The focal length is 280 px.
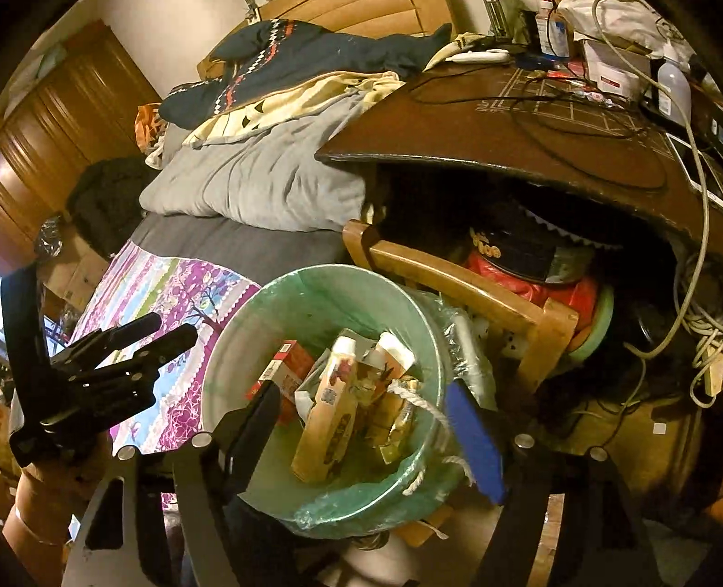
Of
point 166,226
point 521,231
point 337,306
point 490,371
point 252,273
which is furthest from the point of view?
point 166,226

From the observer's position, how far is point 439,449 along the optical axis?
6.39 inches

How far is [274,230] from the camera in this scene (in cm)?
47.0

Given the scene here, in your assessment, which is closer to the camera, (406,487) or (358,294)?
(406,487)

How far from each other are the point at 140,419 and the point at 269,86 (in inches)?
32.59

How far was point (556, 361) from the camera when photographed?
7.56 inches

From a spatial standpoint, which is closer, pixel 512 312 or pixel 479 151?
pixel 512 312

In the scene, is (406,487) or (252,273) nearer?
(406,487)

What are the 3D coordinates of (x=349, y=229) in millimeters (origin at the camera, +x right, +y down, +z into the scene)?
(-13, -69, 299)

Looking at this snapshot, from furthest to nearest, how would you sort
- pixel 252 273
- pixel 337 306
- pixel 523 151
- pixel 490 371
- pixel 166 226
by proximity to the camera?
1. pixel 166 226
2. pixel 252 273
3. pixel 337 306
4. pixel 523 151
5. pixel 490 371

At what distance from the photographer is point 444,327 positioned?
218mm

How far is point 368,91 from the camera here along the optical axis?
48.2 centimetres

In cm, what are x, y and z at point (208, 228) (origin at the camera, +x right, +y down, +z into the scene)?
(-38.0, -16.6, 62.0)

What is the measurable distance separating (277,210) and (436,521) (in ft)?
1.777

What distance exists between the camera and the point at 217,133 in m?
0.712

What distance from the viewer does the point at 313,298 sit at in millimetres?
315

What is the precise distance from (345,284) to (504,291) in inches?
6.07

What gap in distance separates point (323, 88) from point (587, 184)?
1.862 ft

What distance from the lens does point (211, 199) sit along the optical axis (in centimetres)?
54.1

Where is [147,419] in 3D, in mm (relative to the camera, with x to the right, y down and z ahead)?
(-353, 201, 328)

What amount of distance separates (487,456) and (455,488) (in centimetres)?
14.2

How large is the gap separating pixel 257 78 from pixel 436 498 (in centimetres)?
97.6

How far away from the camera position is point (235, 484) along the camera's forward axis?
0.221 ft
